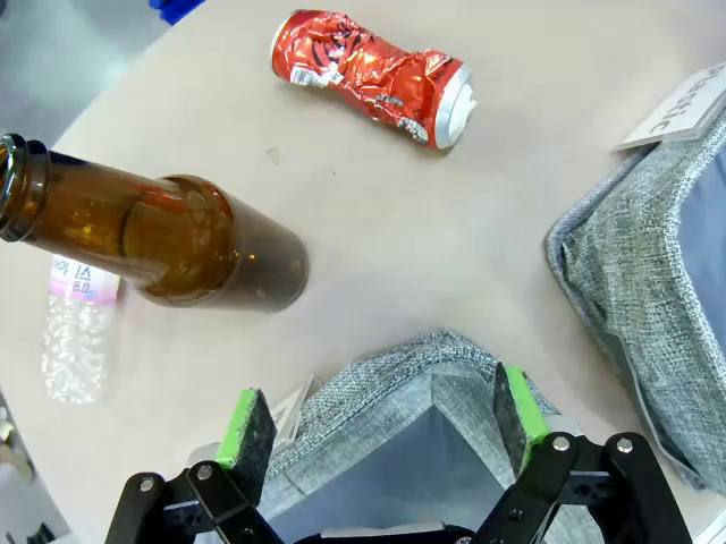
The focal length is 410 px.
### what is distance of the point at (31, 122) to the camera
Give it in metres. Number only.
1.159

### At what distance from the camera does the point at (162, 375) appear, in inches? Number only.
10.3

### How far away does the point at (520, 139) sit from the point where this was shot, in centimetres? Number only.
24.0

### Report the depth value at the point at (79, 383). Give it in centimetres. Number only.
27.2

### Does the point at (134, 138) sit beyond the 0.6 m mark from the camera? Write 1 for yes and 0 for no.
0

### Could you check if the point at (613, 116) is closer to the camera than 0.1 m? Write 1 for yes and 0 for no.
0

